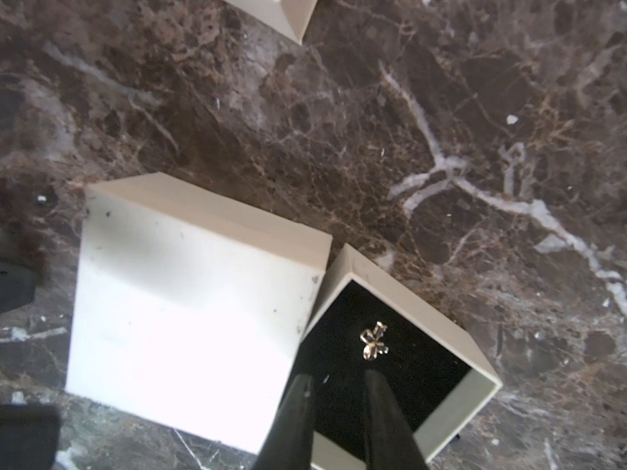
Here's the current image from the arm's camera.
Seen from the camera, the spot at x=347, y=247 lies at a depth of 12.8 cm.
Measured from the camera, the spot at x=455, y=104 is 11.2 cm away.
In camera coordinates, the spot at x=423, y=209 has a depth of 12.5 cm.
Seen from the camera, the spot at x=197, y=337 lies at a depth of 10.9 cm.
